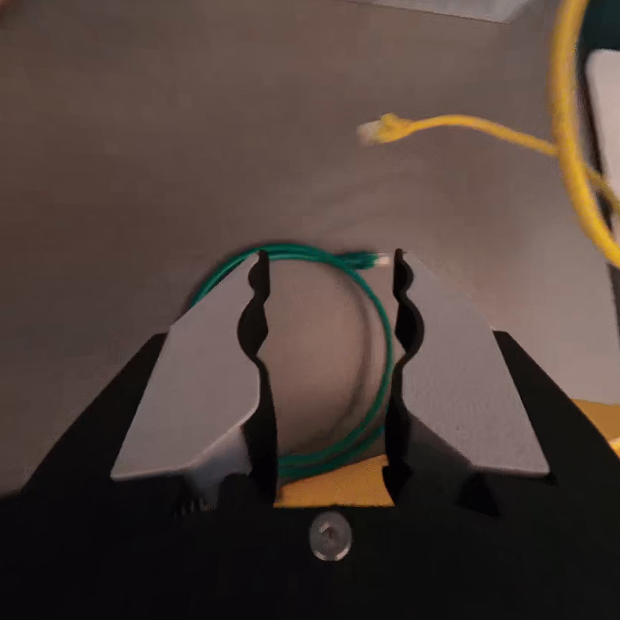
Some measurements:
The depth of the spot at (364, 410) is 28.6cm.
Going straight from the spot at (228, 24) to the spot at (364, 410) covers 31.8cm.
The camera is separated from the spot at (228, 24) by 27.0cm.
Going straight from the spot at (402, 414) to the spot at (242, 18) covers 32.7cm.
The segment joining the spot at (591, 175) and the spot at (284, 391) has a length of 29.8cm.
